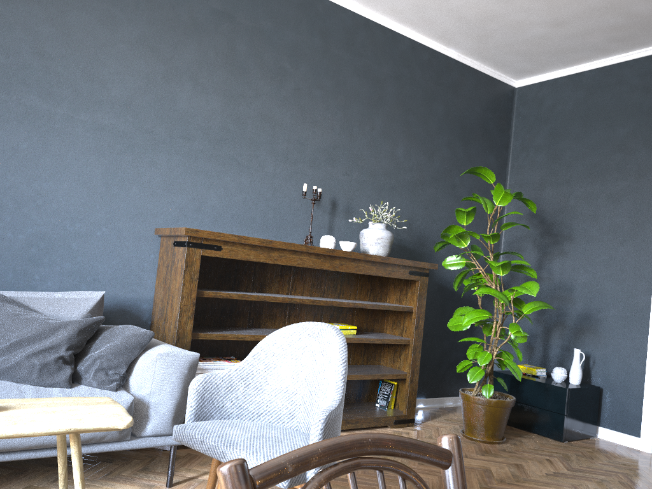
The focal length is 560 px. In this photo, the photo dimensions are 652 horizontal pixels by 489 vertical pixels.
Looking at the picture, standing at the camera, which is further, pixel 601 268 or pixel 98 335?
pixel 601 268

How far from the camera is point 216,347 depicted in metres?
3.52

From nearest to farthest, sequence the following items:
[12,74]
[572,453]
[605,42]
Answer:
[12,74] → [572,453] → [605,42]

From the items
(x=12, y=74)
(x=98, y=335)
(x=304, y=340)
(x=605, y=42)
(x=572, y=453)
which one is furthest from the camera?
(x=605, y=42)

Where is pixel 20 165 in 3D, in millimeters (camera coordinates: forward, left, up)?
(2893, 1565, 452)

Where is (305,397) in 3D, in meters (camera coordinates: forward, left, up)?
(2.13, 0.08, -0.54)

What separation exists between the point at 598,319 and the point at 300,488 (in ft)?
14.5

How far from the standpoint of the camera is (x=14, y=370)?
7.53 ft

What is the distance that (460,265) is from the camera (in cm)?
423

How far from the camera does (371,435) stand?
63 centimetres

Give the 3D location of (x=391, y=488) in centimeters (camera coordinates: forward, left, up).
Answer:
(275, -32, -115)

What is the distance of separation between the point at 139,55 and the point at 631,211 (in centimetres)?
366

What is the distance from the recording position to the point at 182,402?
98.5 inches

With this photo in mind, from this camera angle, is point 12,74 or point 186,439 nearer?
point 186,439

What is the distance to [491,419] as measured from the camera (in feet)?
12.3

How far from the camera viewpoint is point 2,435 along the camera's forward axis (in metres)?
1.34

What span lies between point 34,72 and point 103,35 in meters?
0.43

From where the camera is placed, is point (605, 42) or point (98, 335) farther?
point (605, 42)

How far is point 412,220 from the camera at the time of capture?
455 centimetres

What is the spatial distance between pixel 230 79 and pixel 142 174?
843 mm

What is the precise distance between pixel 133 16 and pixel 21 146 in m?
0.98

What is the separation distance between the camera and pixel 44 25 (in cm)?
294

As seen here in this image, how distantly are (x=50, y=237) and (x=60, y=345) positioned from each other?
85 cm
